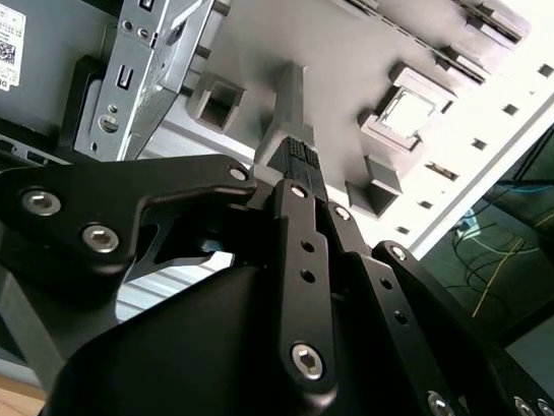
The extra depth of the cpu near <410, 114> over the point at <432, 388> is 27.3 centimetres.
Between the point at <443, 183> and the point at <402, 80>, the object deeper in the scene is the point at <443, 183>.
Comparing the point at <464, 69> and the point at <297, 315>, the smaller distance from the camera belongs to the point at <297, 315>.
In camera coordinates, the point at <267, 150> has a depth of 22.9 centimetres.
